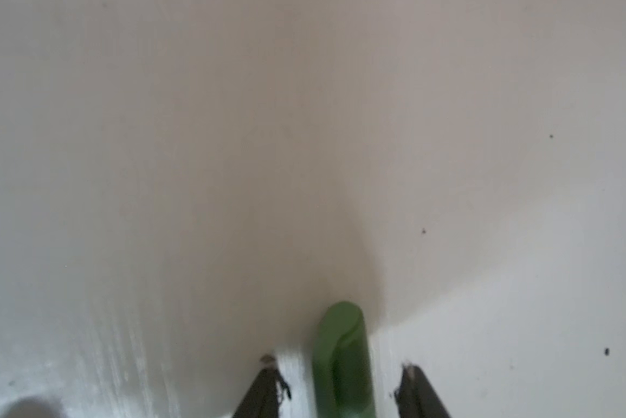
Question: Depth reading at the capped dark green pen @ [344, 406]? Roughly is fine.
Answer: Around 10 centimetres

